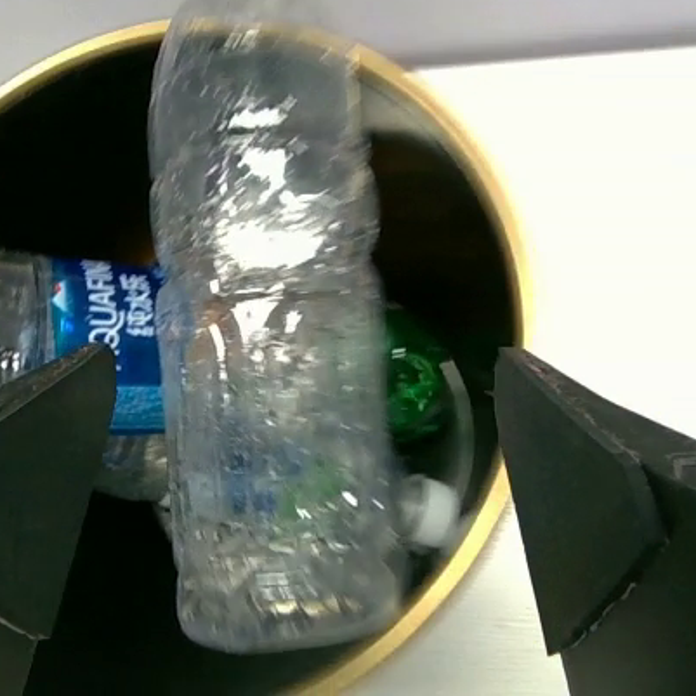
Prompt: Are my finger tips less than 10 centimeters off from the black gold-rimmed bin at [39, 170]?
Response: no

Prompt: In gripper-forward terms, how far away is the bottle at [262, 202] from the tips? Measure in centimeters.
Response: 5 centimeters

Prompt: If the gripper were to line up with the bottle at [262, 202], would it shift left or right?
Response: left

